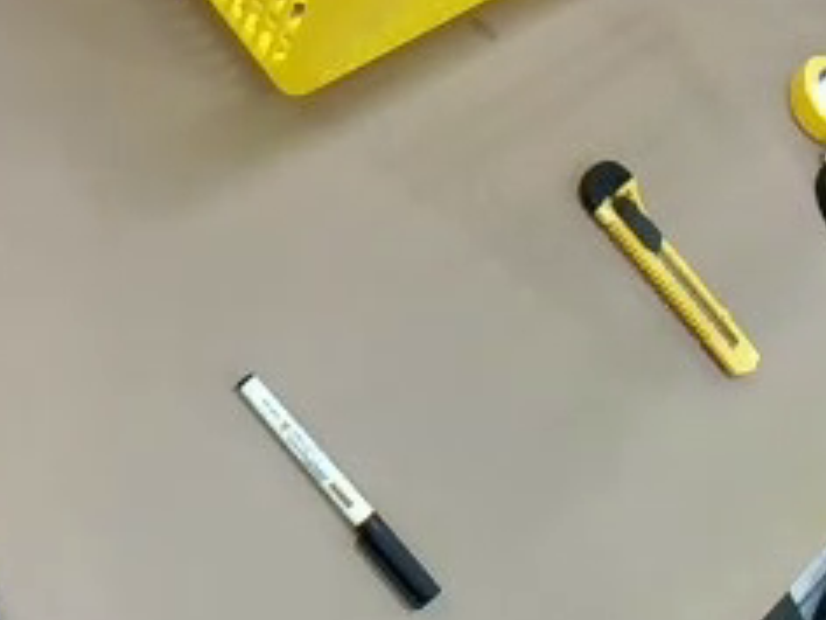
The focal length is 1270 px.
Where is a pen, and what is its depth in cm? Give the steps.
Location: (376, 534)
Opposite edges: (243, 378), (429, 602)
Size in pixels = √((429 − 243)² + (602 − 378)²) = 291 px
Real size ≈ 13.7 cm
Depth = focal length × real size / size in pixels = 1270 × 13.7 / 291 = 59.8 cm
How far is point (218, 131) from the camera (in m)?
0.640
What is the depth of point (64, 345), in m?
0.581
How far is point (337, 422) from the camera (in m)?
0.610
